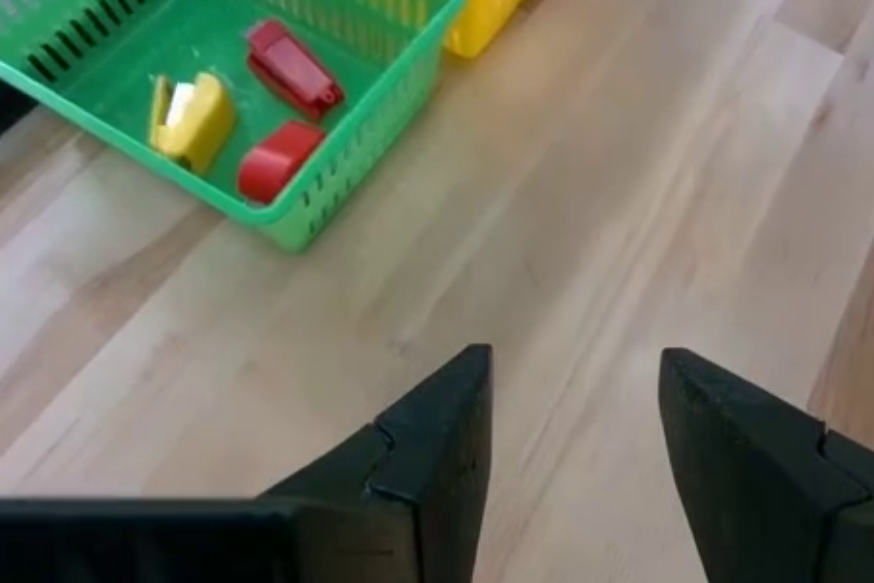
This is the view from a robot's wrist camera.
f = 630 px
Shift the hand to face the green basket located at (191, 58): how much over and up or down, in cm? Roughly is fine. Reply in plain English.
Slide 15cm left and 5cm up.
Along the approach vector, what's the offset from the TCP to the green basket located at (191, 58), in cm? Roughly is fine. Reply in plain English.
18cm or so.
